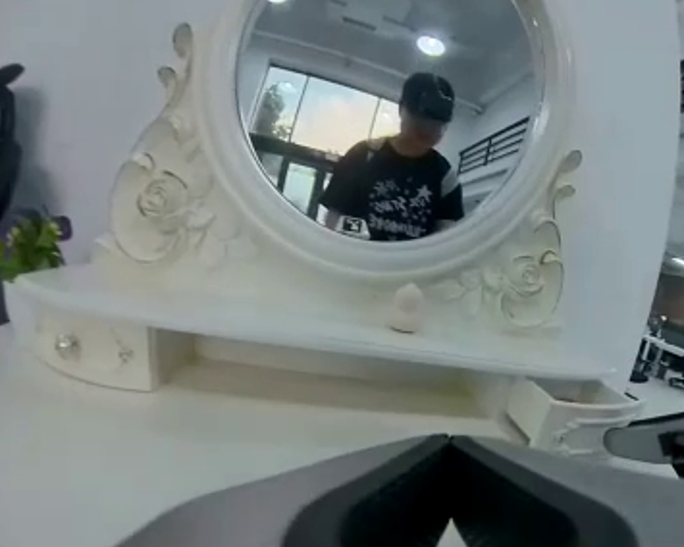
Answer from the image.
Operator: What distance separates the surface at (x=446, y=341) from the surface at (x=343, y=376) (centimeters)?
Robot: 14.6 centimeters
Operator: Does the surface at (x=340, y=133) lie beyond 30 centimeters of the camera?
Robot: yes
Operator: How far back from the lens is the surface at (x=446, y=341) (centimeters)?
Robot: 32.3 centimeters
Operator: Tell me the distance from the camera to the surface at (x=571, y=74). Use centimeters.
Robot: 32.5 centimeters
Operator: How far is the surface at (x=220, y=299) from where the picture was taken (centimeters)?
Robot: 34.4 centimeters
